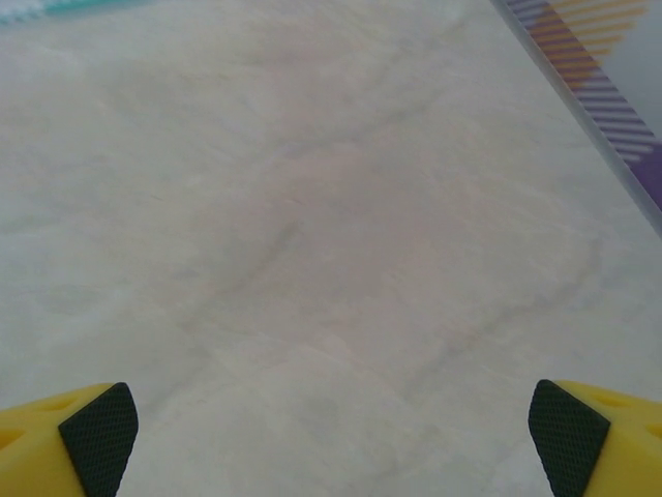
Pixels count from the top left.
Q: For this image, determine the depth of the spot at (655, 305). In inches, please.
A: Roughly 10.2in.
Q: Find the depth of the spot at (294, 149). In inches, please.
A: I'd estimate 11.7in.
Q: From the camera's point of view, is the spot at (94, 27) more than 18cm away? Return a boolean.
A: true
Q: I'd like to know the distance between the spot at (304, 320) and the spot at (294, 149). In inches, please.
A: That's roughly 5.0in.
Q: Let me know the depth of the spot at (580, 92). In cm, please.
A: Somewhere near 32.8cm.
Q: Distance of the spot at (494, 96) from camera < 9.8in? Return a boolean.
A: false
